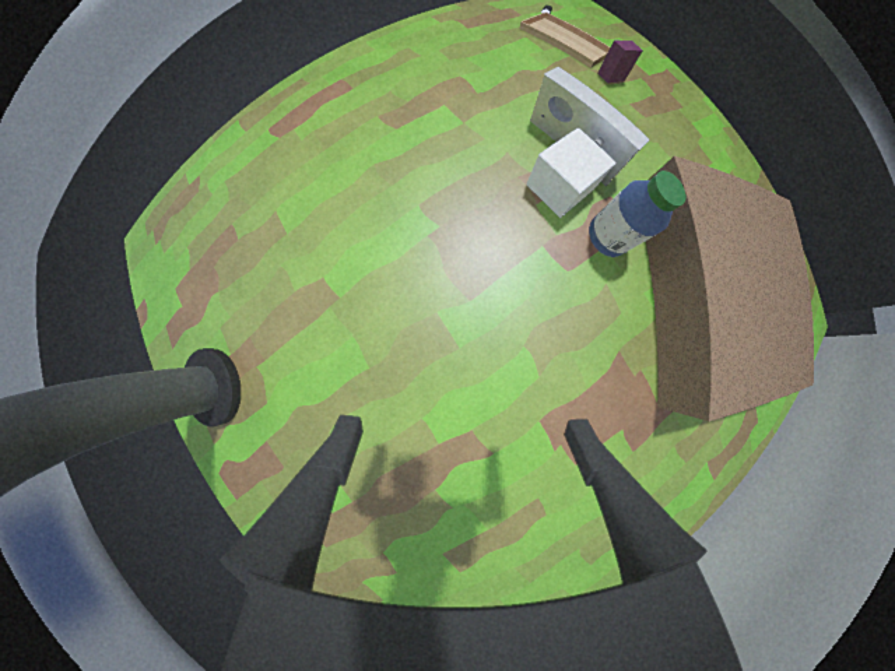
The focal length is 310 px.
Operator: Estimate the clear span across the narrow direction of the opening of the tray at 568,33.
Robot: 7.2 centimetres.
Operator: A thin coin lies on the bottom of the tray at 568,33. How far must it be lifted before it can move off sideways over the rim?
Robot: 1.4 centimetres.
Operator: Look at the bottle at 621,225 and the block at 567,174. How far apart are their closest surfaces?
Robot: 2.3 centimetres.
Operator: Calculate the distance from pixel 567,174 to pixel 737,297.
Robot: 19.7 centimetres.
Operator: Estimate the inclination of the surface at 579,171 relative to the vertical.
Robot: 90°.
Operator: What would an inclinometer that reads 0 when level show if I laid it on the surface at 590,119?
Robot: 89°.
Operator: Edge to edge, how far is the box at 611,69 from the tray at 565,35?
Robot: 1.3 centimetres.
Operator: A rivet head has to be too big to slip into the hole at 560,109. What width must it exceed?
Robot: 3.1 centimetres.
